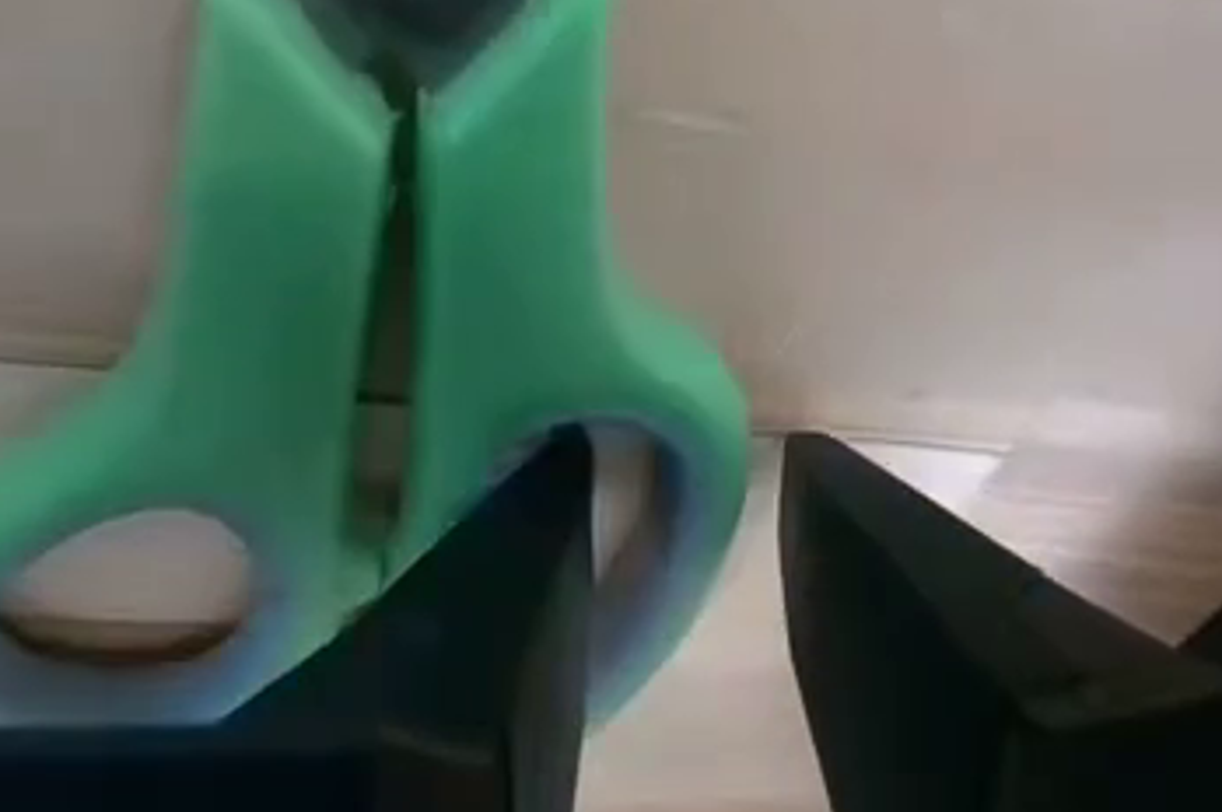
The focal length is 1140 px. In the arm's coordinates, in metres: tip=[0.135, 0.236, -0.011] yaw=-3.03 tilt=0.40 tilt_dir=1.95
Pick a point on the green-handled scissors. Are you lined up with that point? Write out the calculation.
Green-handled scissors: at (348, 320)
Going straight down, the gripper lands at: (679, 483)
Gap right in the image ≈ -0.027 m
Gap up in the image ≈ 0.027 m
Image right, in the arm's axes = (cos(yaw), sin(yaw)) = (cos(-3.03), sin(-3.03)) = (-0.994, -0.111)
Image up, in the arm's axes = (-sin(yaw), cos(yaw)) = (0.111, -0.994)
Move = gap right × image right + gap up × image up = -0.027 × (-0.994, -0.111) + 0.027 × (0.111, -0.994) = (0.030, -0.024) m
Goal = tip + move = (0.135, 0.236) + (0.030, -0.024) = (0.165, 0.212) m
Length of the move = √(0.030² + (-0.024)²) = 0.038 m
Lined up (within 0.02 m)? 0.038 ≥ 0.02, so no
